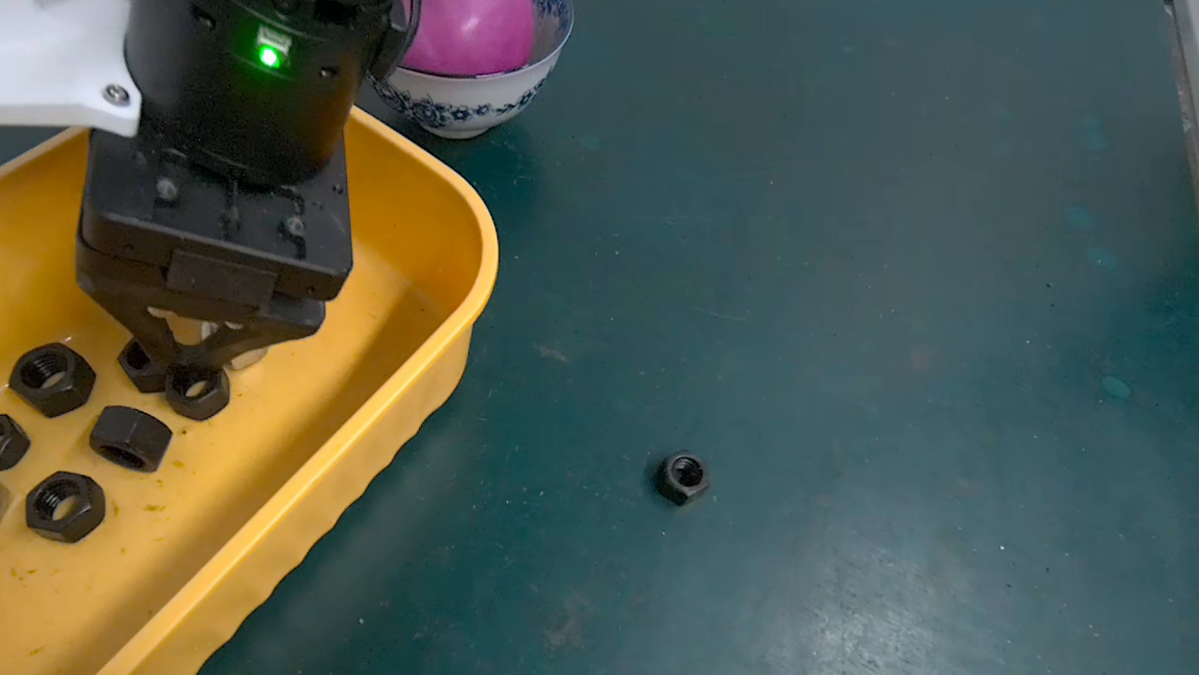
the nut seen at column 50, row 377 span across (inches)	1.1
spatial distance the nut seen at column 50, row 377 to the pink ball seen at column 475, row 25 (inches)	8.8
